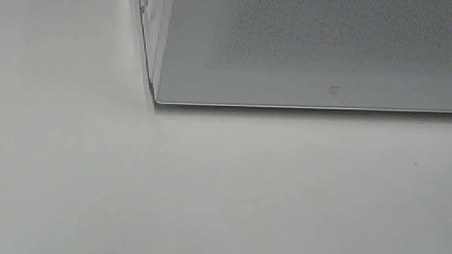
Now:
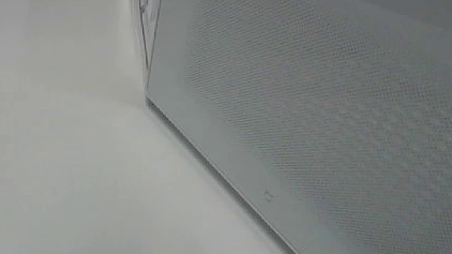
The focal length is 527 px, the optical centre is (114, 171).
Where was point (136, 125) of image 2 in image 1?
[136, 126]
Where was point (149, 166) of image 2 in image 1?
[149, 166]
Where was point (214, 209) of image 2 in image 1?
[215, 209]
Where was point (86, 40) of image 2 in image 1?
[86, 40]
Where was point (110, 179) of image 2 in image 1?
[111, 179]
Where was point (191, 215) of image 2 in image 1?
[191, 216]
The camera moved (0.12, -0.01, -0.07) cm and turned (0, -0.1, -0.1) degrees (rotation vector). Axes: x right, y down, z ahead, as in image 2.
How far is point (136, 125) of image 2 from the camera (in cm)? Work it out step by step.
Match in image 1: (136, 126)
Lens distortion: small
Corrected for the turn = (136, 126) rotated by (0, 0.1, 0.1) degrees = (137, 126)
Shift in x = 137 - 136 = 1 px, too small to triangulate
Depth by eye: about 47.8 cm
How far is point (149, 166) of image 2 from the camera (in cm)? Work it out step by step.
Match in image 1: (149, 166)
Lens distortion: small
Corrected for the turn = (149, 166) rotated by (0, 0.1, 0.1) degrees = (150, 166)
Shift in x = 150 - 149 = 1 px, too small to triangulate
Depth by eye: about 44.3 cm
